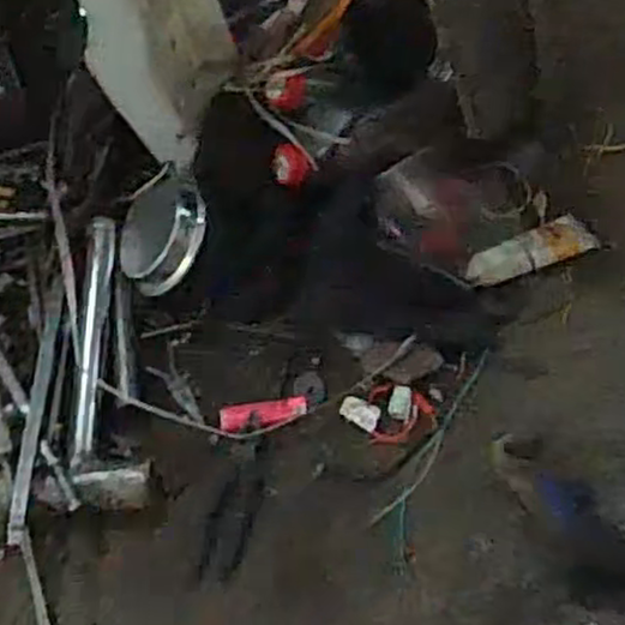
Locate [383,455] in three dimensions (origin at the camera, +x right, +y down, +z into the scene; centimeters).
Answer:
(7.4, 14.2, 89.5)

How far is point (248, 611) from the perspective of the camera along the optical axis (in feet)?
2.71

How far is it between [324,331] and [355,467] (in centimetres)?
14.6

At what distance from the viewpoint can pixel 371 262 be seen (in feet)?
3.11

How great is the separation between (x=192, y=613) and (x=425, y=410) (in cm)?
29.1

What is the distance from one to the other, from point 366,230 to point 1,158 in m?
0.43

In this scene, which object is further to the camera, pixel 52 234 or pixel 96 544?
pixel 52 234

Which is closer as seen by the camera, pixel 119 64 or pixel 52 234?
pixel 119 64

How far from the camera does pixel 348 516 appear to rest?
0.87m

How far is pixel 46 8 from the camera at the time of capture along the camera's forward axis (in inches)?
36.44

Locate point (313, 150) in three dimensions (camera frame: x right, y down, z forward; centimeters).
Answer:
(0.2, -17.9, 92.3)

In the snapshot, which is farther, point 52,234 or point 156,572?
point 52,234

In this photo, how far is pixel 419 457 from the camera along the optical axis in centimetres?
89.1

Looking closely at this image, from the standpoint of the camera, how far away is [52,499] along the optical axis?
0.83 m

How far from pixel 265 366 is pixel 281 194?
19.0 cm

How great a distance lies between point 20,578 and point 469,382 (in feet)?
1.51

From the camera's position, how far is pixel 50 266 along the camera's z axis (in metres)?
0.95

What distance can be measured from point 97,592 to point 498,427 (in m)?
0.41

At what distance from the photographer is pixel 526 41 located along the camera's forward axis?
883 mm

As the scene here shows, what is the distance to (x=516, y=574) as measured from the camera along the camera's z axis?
82.1 centimetres

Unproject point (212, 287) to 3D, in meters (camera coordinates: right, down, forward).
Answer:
(-0.110, -0.031, 0.966)
